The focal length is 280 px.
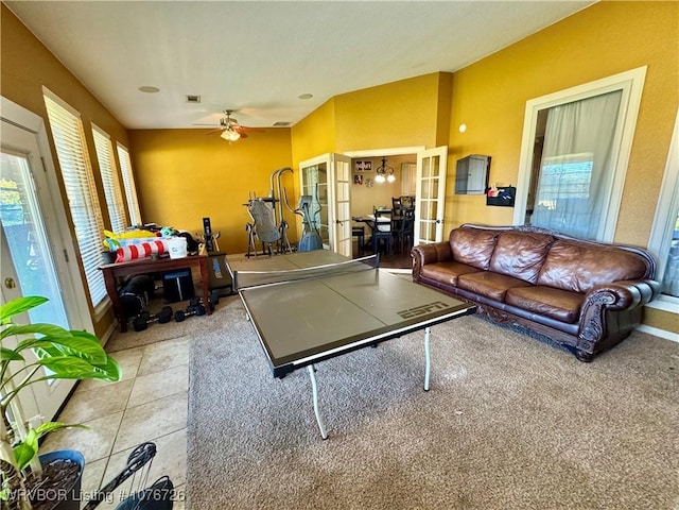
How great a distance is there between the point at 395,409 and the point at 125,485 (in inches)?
59.3

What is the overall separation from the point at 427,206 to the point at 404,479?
3.79 m

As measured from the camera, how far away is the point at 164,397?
199 centimetres

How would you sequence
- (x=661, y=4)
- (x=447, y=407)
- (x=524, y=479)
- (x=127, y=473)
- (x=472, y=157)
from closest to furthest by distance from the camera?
(x=127, y=473) → (x=524, y=479) → (x=447, y=407) → (x=661, y=4) → (x=472, y=157)

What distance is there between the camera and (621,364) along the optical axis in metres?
2.18

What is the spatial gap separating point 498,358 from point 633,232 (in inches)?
69.9

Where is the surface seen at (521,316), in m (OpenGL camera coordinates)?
(1.69, -0.57, -2.56)

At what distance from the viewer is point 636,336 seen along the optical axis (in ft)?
8.42

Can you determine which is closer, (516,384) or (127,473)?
(127,473)

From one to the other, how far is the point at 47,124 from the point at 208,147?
13.6 feet

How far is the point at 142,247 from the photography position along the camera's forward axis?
3023mm

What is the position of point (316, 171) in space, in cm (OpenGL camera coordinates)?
(-45, 163, -540)

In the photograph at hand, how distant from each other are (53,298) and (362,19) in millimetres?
3475

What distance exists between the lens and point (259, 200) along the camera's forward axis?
532 cm

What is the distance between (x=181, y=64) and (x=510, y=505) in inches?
181

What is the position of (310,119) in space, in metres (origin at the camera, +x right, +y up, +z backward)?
(-0.59, 2.72, -5.56)

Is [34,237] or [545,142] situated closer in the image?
[34,237]

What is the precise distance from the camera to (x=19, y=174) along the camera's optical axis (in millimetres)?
1862

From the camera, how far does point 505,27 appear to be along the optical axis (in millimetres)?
2871

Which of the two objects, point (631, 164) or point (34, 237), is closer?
point (34, 237)

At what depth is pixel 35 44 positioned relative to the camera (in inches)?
91.0

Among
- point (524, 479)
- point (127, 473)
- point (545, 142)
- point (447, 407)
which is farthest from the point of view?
point (545, 142)

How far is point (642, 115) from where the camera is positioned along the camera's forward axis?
2.41m
